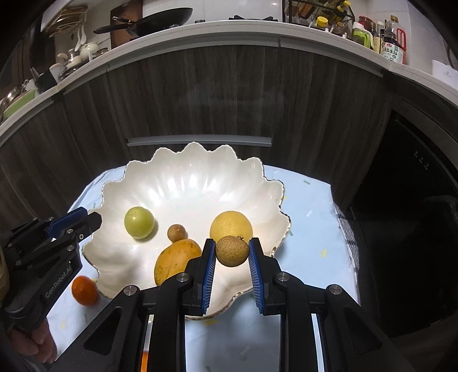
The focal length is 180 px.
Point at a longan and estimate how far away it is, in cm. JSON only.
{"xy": [232, 251], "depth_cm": 10.9}
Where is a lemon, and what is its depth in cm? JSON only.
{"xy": [231, 227], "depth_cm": 20.0}
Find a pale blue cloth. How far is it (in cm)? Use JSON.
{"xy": [309, 217], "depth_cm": 26.5}
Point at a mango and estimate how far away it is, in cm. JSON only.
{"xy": [175, 262], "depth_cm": 18.6}
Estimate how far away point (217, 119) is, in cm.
53.5
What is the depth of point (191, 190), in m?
0.309
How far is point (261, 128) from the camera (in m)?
0.540
